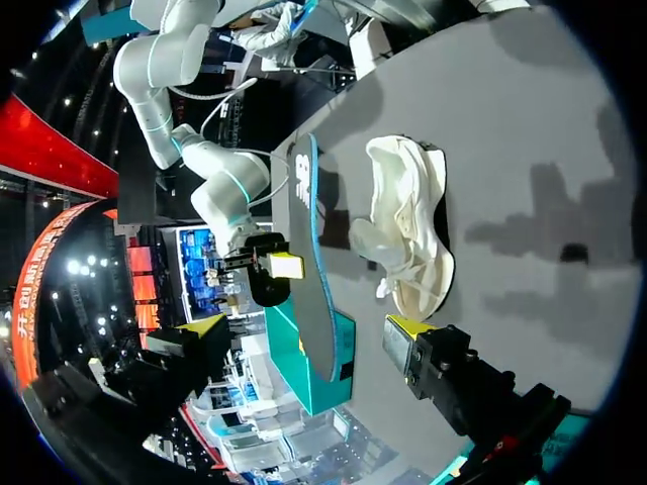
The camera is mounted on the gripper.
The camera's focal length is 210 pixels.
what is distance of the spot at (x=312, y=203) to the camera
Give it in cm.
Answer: 18.3 centimeters, roughly.
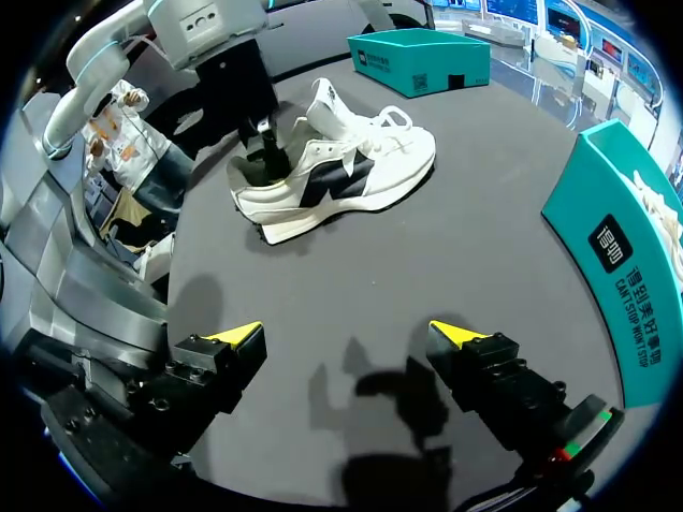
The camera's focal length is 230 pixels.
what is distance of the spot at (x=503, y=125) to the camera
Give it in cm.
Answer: 32.5 centimeters, roughly.
